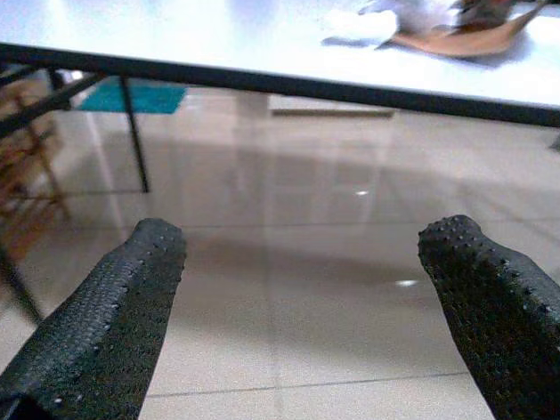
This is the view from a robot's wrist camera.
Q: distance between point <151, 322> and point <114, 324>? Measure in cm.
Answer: 1.8 centimetres or so.
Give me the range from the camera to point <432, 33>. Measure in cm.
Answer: Depth: 47.4 centimetres.
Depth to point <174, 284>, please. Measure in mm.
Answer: Approximately 95 millimetres.
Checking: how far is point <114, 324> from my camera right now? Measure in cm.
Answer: That's 6.2 centimetres.
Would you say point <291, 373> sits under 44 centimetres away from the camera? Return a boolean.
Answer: False
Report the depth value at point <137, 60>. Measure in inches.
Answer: 14.8 inches from the camera.
